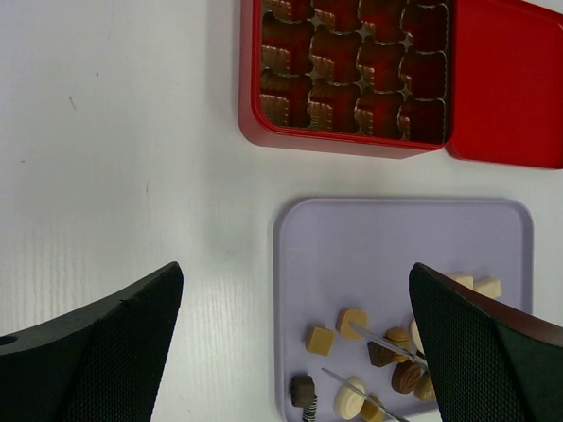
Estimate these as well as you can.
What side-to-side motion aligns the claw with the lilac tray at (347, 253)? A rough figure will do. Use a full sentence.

Measured sideways from the fingers, the position of the lilac tray at (347, 253) is 5 centimetres to the right.

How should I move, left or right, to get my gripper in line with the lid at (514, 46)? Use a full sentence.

Measured against the claw, the lid at (514, 46) lies right.

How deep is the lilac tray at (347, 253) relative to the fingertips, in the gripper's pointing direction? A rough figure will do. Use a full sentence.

The approach depth from the fingertips to the lilac tray at (347, 253) is about 13 centimetres.

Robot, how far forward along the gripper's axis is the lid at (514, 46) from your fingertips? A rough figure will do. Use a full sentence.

To be level with the lid at (514, 46), the gripper must still advance 35 centimetres.

